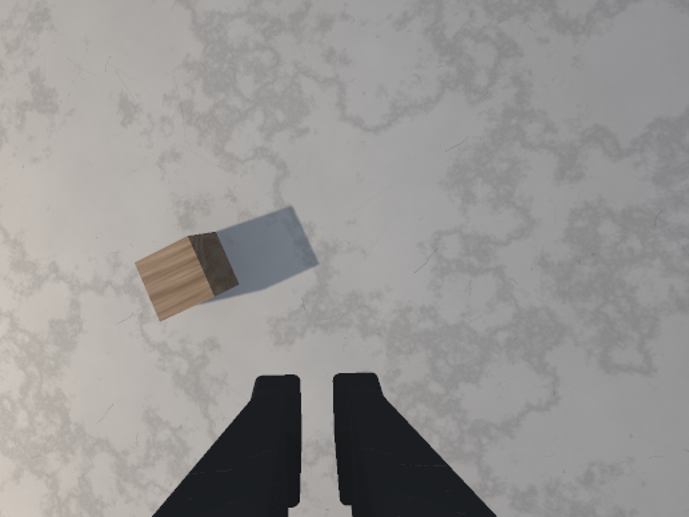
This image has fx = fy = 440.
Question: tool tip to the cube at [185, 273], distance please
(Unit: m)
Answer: approximately 0.136 meters

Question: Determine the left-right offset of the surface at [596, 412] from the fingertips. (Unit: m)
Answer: right 0.143 meters

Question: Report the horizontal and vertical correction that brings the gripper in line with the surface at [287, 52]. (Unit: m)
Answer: left 0.015 meters, up 0.123 meters

